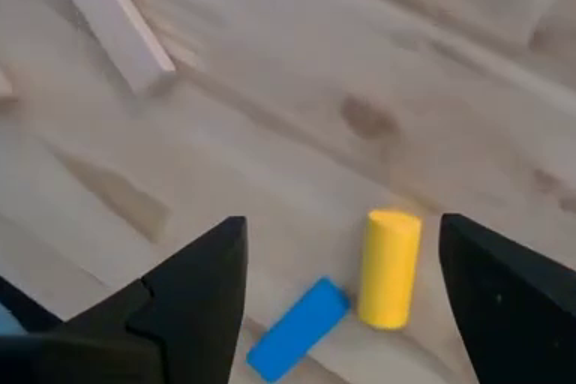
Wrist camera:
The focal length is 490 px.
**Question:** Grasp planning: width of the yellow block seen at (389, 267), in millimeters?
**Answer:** Approx. 29 mm.

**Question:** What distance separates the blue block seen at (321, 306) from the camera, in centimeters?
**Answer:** Approx. 29.4 cm.

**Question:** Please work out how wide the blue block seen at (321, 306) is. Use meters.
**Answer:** Approx. 0.024 m.

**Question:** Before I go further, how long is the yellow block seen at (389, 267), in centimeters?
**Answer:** Approx. 6.6 cm.

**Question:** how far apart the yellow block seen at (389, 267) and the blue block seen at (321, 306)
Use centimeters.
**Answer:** Approx. 5.3 cm.

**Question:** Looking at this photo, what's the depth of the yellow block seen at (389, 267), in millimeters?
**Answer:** Approx. 270 mm.

